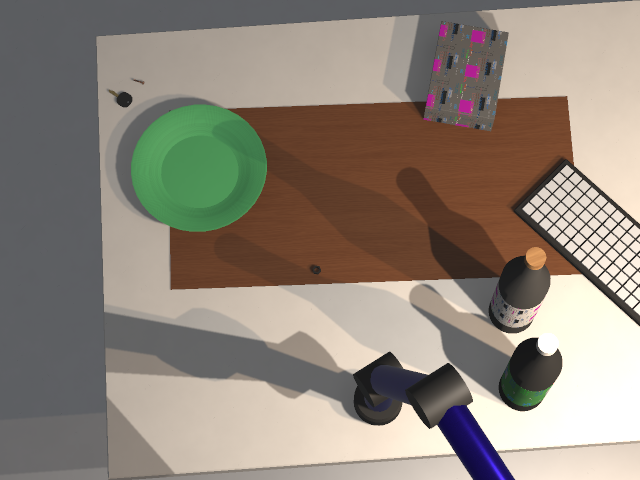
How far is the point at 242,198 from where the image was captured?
99.18 inches

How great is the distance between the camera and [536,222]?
2504mm

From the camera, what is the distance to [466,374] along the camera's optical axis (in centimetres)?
244.0

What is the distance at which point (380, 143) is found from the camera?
2564 millimetres

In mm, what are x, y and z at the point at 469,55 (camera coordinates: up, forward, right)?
(314, 2553, 255)

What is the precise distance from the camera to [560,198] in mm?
2514

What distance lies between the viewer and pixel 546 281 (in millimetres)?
2274

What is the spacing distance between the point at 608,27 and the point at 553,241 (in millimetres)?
417

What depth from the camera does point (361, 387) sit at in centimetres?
226.3

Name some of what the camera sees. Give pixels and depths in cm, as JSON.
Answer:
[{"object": "bottle", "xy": [531, 372], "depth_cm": 222.3}]

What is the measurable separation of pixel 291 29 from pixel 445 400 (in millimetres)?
955

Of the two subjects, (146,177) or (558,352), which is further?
(146,177)

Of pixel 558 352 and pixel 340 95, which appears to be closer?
pixel 558 352

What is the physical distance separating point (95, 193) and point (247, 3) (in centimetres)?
56.4

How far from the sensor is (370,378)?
7.339 ft

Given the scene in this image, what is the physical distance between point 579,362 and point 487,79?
50.1 centimetres

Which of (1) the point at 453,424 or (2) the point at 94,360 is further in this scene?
(2) the point at 94,360

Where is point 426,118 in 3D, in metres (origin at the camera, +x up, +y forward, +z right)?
(0.208, 2.569, 0.183)
